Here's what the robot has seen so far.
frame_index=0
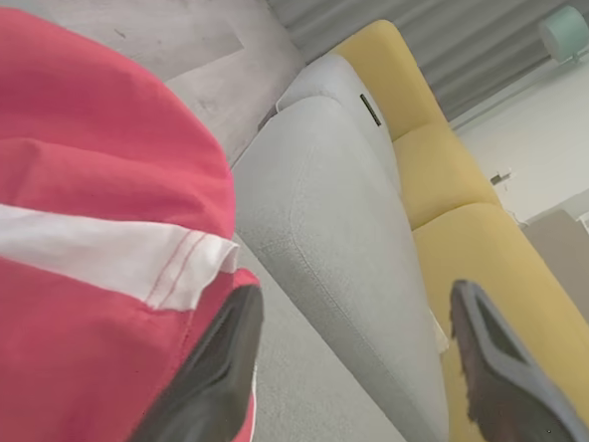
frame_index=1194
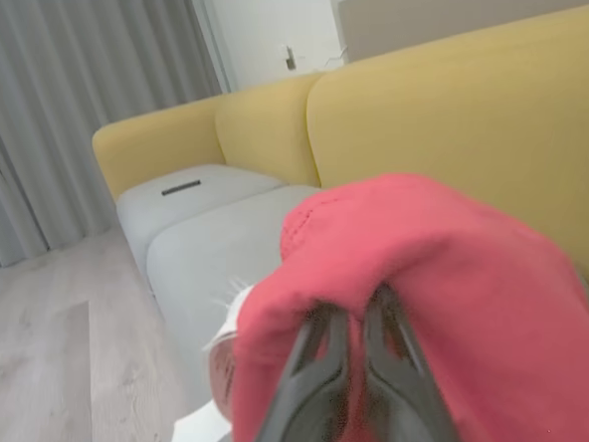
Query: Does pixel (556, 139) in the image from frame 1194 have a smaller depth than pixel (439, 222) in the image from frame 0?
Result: yes
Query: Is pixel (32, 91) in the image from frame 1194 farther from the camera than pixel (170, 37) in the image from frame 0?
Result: yes
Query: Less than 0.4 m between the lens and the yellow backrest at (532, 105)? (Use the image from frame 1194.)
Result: no
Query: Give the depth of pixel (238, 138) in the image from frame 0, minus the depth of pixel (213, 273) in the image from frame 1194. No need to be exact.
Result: 0.7 m
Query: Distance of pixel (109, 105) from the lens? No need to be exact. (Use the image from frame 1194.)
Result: 3.4 m
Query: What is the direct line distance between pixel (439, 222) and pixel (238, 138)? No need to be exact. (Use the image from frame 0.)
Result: 0.8 m
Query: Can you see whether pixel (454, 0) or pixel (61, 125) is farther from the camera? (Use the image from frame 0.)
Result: pixel (454, 0)
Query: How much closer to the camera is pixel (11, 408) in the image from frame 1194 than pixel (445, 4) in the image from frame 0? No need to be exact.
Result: 2.0 m
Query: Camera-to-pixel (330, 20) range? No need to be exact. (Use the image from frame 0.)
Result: 3.5 m
